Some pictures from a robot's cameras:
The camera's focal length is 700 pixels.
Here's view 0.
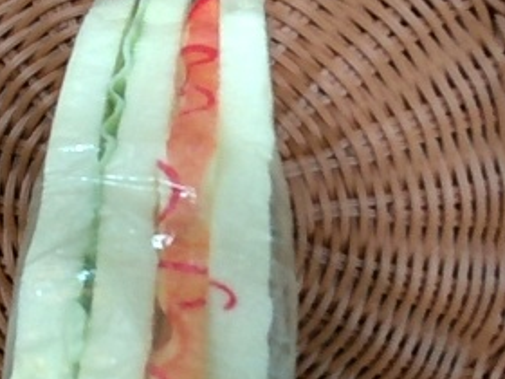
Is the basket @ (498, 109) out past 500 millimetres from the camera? nope
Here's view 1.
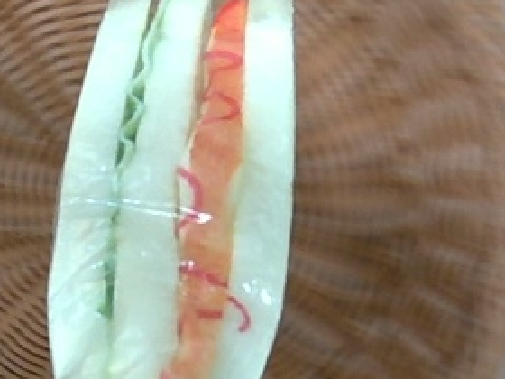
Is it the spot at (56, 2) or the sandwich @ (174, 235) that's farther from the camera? the spot at (56, 2)
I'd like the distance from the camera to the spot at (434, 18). 232 millimetres
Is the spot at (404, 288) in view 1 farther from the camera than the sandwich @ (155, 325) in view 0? yep
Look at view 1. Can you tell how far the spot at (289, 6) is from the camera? 162 millimetres
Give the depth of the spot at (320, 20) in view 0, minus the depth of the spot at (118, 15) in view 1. 40 millimetres
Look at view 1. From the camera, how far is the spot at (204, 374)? 127 millimetres
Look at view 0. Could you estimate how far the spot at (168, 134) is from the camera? 148 millimetres
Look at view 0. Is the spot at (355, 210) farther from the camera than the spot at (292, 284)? yep
